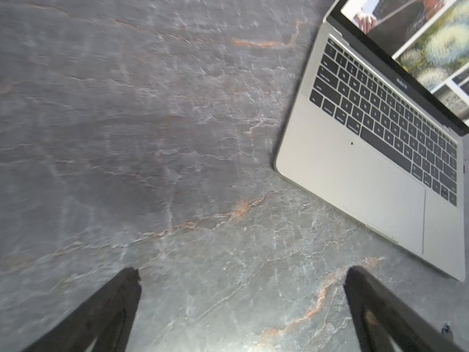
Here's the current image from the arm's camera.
**Which way should the end effector shift to line up with the laptop @ 423,57, left or right?**
For alignment with the laptop @ 423,57, the direction of travel is right.

**As viewed from the wrist camera, by how much is the laptop @ 423,57 above or below the gripper's line? Use mm. A rough figure will do.**
The vertical component of the laptop @ 423,57's offset from the gripper axis, in the wrist image, is 73 mm up.

**What's the approach-axis offset to the laptop @ 423,57 from the fingertips? Use mm. A rough figure will do.**
For the fingertips to be even with the laptop @ 423,57, the arm must advance 258 mm.

